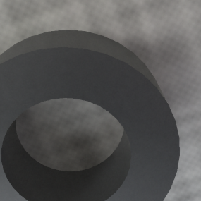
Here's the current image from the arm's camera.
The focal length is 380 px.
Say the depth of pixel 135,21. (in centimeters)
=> 10.1 cm.
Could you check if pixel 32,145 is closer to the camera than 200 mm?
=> Yes.
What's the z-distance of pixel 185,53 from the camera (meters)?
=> 0.105 m.
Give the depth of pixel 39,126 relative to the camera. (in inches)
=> 4.4 in.
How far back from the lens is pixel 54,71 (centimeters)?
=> 8.6 cm.
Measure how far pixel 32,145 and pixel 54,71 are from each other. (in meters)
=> 0.036 m.
